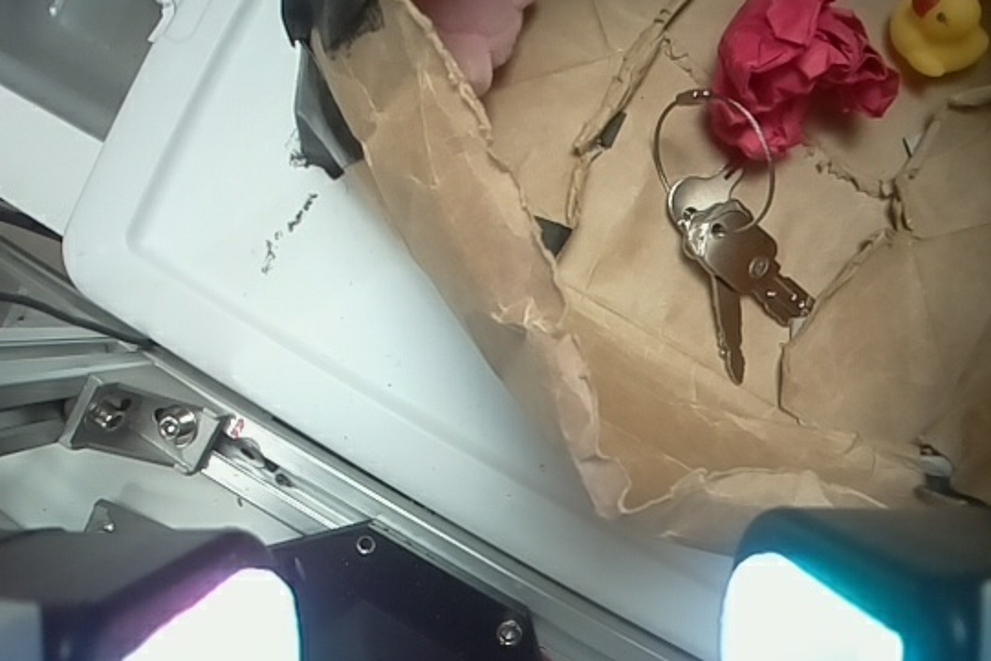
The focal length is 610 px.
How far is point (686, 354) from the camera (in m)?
0.215
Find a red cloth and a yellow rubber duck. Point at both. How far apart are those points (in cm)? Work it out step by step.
Red cloth: pixel (794, 48), depth: about 16.7 cm
Yellow rubber duck: pixel (936, 30), depth: about 18.2 cm
Gap in the image plane: about 6.1 cm
Depth gap = 18.2 - 16.7 = 1.5 cm
Distance = sqrt(gap in the image plane^2 + depth gap^2) = sqrt(6.1^2 + 1.5^2) = 6.3 cm
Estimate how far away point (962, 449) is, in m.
0.184
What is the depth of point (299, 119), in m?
0.197
